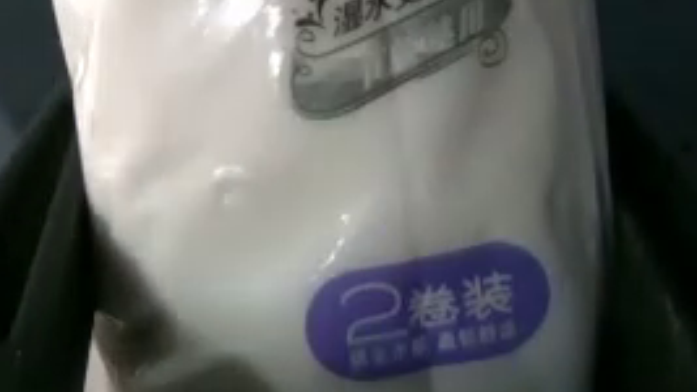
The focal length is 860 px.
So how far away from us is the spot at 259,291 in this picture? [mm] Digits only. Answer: 88
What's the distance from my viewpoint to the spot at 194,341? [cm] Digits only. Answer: 9.2
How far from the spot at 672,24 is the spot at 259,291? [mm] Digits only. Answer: 214
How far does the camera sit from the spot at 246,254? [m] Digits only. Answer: 0.087
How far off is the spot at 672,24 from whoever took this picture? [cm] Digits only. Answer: 26.4
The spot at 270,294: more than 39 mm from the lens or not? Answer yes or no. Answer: yes
